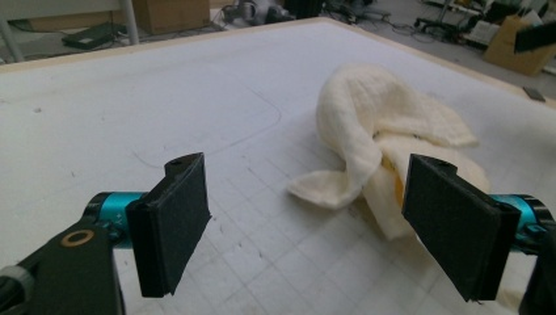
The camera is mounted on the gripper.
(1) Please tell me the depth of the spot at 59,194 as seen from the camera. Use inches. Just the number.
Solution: 7.4
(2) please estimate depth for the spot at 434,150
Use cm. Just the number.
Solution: 20.0
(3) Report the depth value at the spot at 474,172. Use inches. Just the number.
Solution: 7.1
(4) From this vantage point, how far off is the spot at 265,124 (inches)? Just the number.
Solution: 10.9
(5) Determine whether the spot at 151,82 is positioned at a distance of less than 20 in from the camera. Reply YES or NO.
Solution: YES.
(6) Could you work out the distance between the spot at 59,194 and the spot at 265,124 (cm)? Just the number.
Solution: 17.1
